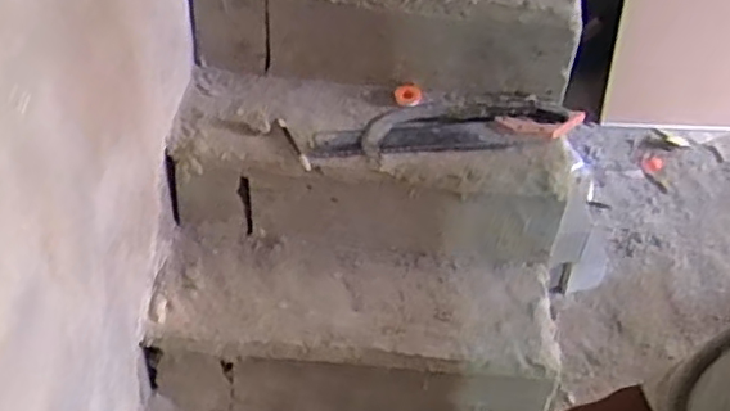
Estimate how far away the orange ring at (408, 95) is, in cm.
154.6
